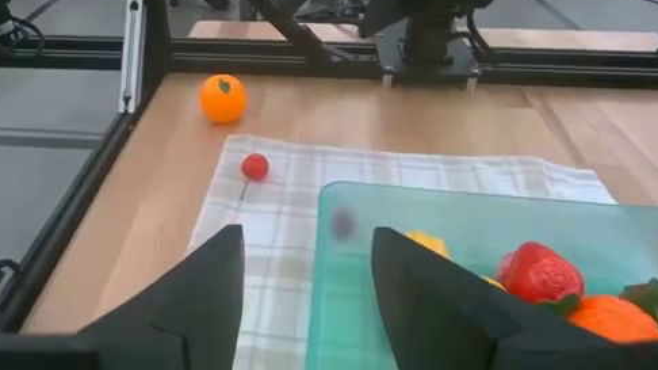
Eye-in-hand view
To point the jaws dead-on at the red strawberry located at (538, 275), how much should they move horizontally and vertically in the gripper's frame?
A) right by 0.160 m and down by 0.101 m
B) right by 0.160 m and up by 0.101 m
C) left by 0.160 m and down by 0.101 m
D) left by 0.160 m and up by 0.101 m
A) right by 0.160 m and down by 0.101 m
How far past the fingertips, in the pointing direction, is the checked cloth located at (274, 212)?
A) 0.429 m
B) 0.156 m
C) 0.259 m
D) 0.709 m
C) 0.259 m
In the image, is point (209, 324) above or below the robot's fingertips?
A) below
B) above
A) below
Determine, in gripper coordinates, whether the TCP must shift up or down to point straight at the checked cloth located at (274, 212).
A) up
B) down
B) down
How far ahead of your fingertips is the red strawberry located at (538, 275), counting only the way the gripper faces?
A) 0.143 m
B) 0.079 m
A) 0.143 m
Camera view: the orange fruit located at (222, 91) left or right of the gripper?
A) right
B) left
B) left
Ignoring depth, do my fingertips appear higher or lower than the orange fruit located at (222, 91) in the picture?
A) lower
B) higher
A) lower
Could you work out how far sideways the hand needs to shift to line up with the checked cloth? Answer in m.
Left by 0.008 m
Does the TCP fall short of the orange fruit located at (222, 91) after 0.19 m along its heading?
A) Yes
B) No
A) Yes
